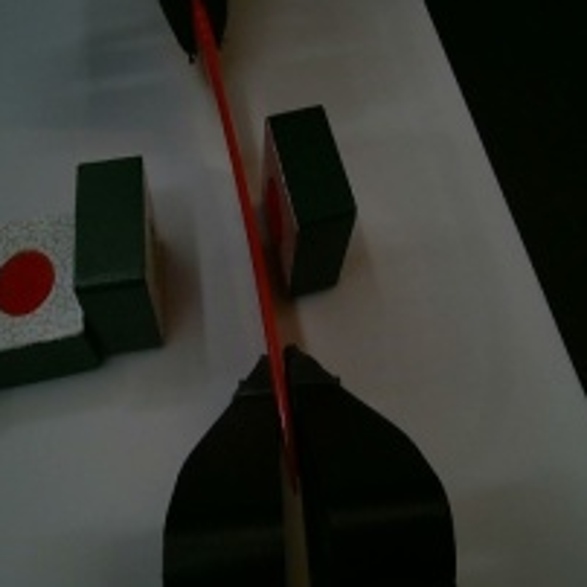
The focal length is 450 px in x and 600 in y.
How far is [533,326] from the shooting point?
0.161 m

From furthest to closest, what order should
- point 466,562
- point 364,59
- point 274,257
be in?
1. point 364,59
2. point 274,257
3. point 466,562

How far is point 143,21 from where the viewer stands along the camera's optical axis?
20.3 cm

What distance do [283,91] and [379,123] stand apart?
0.042 metres

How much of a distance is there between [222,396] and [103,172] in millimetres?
63

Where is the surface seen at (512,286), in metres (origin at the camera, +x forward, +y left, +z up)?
(0.167, -0.080, 0.002)

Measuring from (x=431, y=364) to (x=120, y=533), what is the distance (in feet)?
0.352

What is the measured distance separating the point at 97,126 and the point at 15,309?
77 mm

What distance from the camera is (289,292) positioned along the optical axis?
15.7 cm

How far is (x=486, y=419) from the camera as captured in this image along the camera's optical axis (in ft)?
0.486

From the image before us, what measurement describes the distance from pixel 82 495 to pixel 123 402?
0.024m

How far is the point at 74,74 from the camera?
191 mm

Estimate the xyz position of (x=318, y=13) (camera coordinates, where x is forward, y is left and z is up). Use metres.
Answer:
(0.212, -0.011, 0.098)

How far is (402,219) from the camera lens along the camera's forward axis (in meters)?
0.175

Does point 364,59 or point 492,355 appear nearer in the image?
point 492,355

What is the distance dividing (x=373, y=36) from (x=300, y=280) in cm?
10.9

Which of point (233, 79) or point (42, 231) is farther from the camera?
point (233, 79)

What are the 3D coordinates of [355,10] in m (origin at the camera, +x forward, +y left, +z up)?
(0.215, -0.029, 0.100)

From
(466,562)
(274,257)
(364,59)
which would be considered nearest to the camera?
(466,562)

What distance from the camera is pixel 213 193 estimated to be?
17.2cm

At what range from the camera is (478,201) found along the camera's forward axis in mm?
180

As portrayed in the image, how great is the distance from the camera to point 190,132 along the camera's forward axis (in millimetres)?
182
